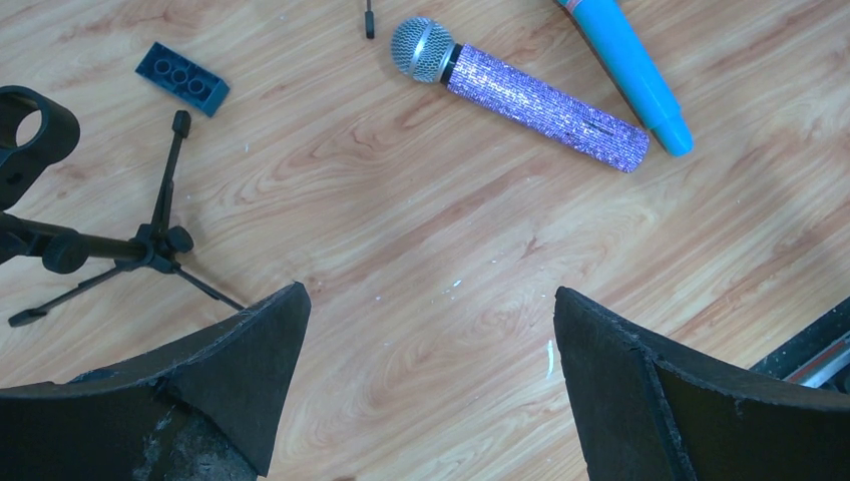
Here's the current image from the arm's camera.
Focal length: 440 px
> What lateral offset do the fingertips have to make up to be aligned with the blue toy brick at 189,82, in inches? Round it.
8 in to the left to line up with the blue toy brick at 189,82.
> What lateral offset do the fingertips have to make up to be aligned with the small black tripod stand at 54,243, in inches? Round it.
7 in to the left to line up with the small black tripod stand at 54,243.
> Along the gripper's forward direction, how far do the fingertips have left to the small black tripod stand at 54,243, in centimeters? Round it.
5 cm forward.
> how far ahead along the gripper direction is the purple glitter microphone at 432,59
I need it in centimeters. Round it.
Close to 26 cm.
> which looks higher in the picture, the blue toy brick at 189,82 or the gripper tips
In the picture, the blue toy brick at 189,82 appears higher than the gripper tips.
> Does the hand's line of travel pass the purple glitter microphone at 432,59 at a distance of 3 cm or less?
No.
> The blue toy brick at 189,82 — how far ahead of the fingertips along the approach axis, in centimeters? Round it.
25 cm along the approach axis.
